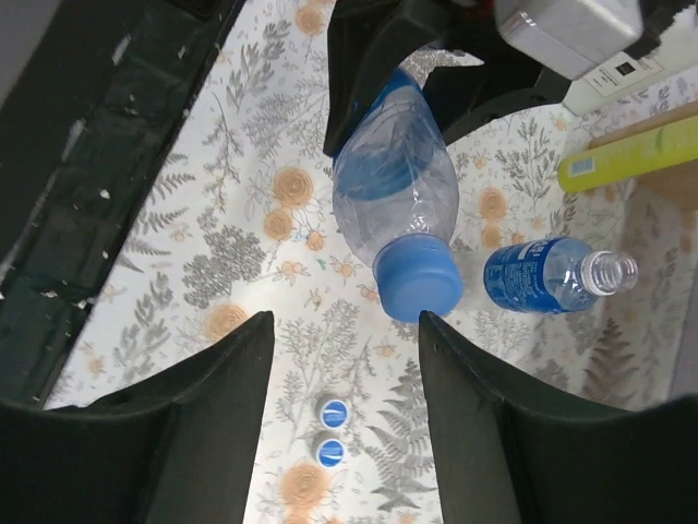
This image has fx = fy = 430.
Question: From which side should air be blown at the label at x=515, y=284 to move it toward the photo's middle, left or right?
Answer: Right.

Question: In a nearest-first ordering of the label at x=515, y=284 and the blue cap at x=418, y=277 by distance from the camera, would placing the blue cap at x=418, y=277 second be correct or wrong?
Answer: Wrong.

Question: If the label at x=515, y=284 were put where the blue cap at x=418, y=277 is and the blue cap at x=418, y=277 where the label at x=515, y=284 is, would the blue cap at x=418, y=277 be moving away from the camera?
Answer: Yes.

